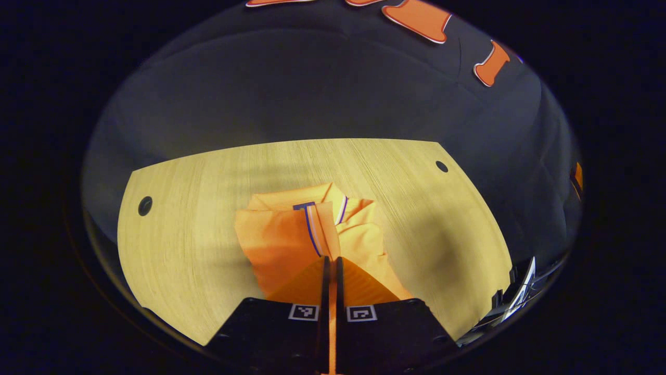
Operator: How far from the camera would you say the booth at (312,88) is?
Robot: approx. 25.9 cm
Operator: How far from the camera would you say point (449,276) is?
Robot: approx. 24.0 cm
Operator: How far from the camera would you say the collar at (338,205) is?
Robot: approx. 29.8 cm
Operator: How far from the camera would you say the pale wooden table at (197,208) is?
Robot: approx. 24.7 cm
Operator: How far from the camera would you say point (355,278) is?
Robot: approx. 11.1 cm
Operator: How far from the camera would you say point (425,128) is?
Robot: approx. 45.4 cm
